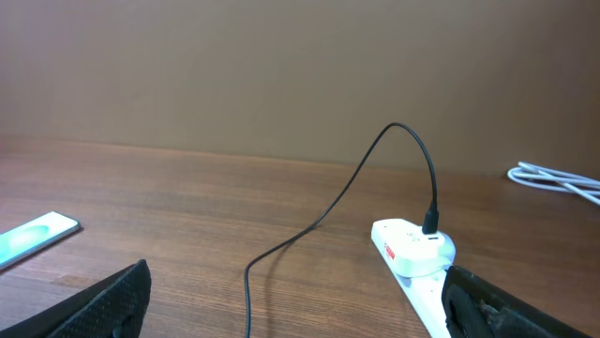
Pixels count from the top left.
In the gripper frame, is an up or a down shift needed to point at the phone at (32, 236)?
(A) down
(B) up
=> A
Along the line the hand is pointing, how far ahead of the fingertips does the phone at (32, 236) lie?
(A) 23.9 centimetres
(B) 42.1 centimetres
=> A
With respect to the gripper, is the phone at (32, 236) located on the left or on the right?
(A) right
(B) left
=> B
